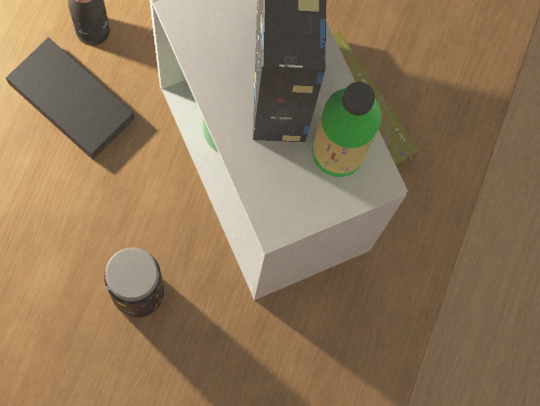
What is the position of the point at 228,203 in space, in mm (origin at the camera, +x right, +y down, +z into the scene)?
(-55, 0, 1488)

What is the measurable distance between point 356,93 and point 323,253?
339 millimetres

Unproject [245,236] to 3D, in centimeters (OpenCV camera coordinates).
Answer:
(-3.3, 4.4, 147.7)

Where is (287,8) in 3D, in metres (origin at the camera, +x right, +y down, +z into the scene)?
(0.016, -0.180, 1.027)

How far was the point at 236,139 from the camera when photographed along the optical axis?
121.9 cm

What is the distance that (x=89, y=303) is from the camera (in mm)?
1450

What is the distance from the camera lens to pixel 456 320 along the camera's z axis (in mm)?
2231

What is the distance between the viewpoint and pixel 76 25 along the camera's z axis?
149.2 centimetres

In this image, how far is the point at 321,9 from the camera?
1028mm

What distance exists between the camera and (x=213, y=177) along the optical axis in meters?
1.496

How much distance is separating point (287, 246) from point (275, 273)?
0.469 feet

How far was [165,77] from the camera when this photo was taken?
1.490m

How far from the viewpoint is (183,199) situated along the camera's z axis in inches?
58.79

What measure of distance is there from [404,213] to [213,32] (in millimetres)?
411

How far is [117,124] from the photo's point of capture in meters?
1.488
